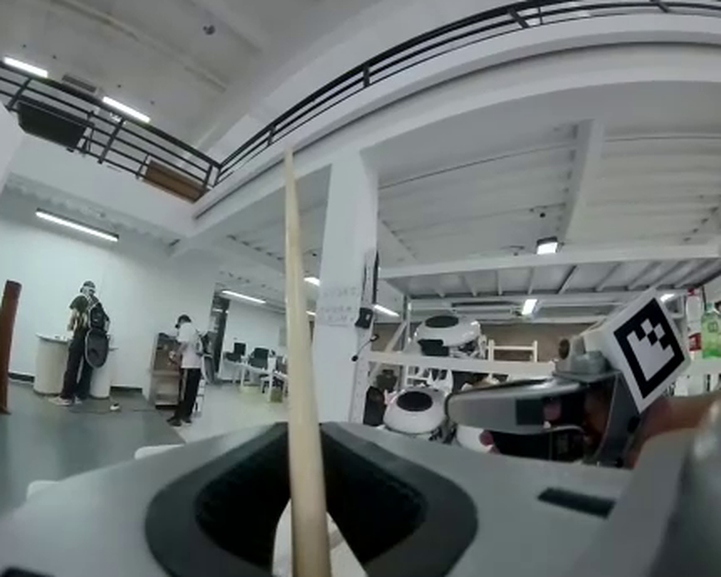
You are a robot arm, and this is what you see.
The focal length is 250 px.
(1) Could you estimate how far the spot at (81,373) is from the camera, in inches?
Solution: 72.3 in
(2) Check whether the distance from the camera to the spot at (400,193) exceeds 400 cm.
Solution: no
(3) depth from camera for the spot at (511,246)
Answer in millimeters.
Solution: 3175 mm
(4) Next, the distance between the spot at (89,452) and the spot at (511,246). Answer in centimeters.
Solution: 502.8 cm
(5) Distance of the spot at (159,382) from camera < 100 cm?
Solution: no
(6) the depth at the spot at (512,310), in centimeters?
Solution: 527.4 cm
